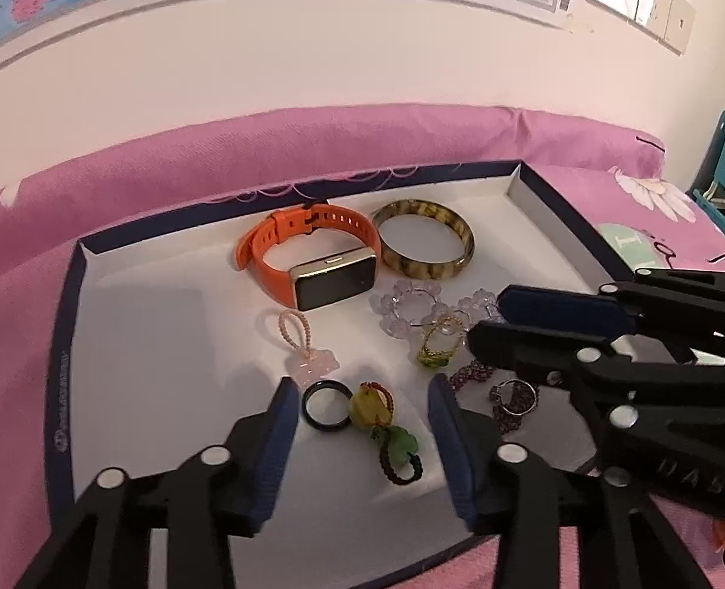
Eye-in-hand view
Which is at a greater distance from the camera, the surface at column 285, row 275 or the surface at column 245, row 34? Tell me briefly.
Looks like the surface at column 245, row 34.
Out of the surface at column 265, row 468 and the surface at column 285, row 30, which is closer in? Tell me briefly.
Should be the surface at column 265, row 468.
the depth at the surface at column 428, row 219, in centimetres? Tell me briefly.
The depth is 22.8 cm.
